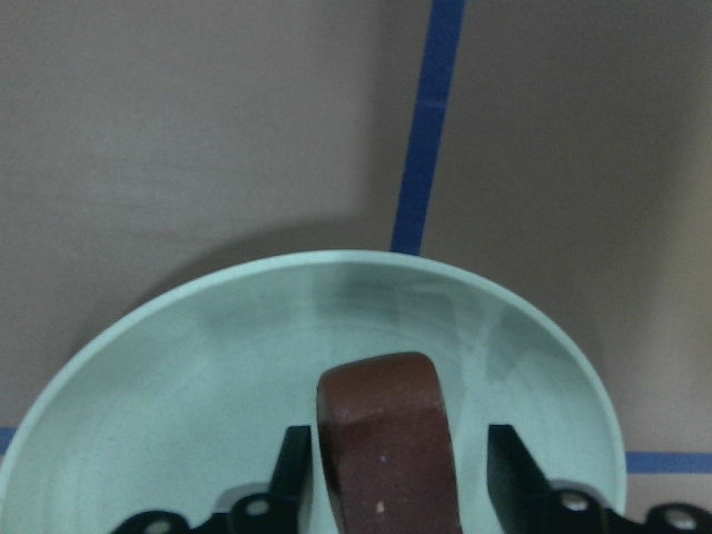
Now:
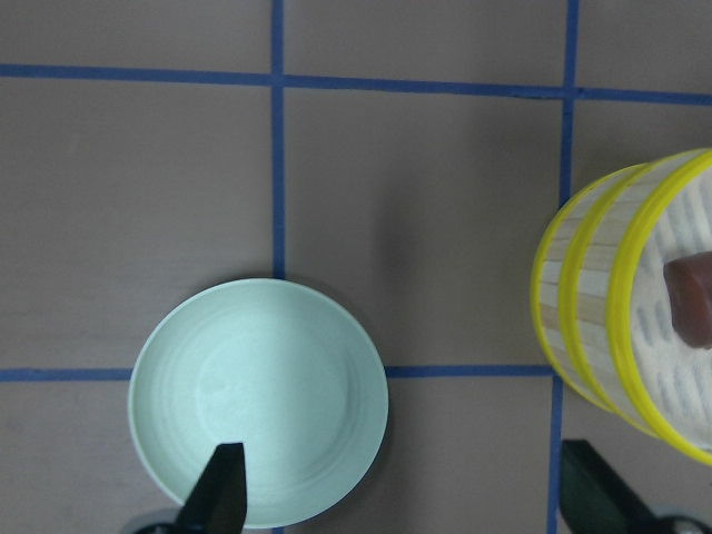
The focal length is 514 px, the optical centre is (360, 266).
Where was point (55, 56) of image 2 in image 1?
out of view
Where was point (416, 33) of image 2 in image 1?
out of view
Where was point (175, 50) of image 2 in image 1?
out of view
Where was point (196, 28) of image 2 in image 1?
out of view
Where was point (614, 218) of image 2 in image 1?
out of view
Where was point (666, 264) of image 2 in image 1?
out of view
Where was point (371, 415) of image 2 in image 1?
out of view
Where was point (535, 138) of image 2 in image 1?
out of view
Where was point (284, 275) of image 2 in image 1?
[422, 234]
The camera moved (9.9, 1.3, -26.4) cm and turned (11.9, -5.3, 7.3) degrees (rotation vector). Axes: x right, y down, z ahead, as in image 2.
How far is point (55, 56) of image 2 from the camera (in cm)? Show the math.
Same point in image 1: out of view, so can't triangulate
Depth: about 40.2 cm
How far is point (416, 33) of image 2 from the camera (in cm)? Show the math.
Same point in image 1: out of view, so can't triangulate
Depth: about 42.6 cm
